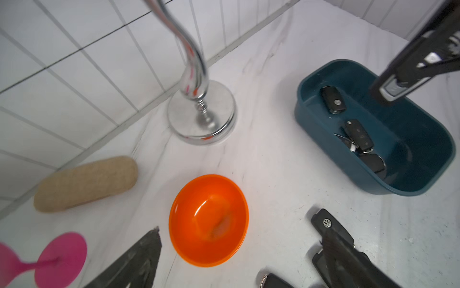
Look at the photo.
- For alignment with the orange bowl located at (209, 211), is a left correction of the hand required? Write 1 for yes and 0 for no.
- 1
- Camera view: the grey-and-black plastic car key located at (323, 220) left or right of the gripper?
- right
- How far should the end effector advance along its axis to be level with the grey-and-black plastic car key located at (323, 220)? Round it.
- 11 cm
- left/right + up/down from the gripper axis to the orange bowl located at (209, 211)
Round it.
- left: 4 cm, then down: 12 cm
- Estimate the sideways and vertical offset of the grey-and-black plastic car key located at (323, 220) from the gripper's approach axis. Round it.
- right: 14 cm, then down: 13 cm
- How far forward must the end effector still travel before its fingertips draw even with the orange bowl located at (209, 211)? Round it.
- 13 cm
